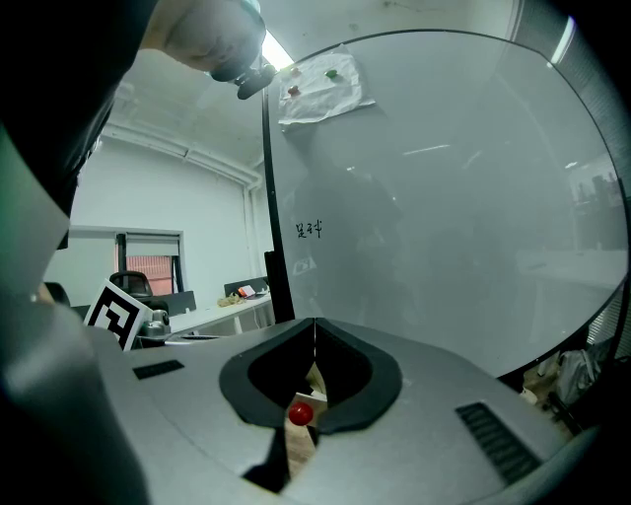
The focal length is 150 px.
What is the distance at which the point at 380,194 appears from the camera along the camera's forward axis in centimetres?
20.3

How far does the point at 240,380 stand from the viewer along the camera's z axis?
0.136 feet

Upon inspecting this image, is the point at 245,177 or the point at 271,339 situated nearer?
the point at 271,339

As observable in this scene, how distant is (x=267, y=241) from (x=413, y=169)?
2.614 metres

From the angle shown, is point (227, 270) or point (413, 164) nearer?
point (413, 164)

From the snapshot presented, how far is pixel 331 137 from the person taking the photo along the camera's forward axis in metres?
0.229

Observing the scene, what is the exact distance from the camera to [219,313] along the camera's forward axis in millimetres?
1365

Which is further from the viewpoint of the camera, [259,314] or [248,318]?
[259,314]

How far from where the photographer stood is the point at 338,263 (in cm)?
22.9

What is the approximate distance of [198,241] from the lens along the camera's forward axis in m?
1.769

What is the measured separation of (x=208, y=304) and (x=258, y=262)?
1096 millimetres

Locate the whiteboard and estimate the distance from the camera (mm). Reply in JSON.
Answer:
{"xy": [444, 198], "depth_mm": 166}

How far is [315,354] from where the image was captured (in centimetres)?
9.5

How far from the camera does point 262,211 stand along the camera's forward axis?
2649 millimetres

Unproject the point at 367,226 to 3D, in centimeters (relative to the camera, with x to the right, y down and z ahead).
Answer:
(7.5, -3.4, 21.1)

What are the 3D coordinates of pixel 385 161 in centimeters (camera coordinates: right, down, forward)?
(10.5, -13.5, 19.7)

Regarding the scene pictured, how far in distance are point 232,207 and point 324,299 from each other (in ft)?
8.797

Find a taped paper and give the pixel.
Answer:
[320,89]

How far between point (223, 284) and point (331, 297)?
2.255 m
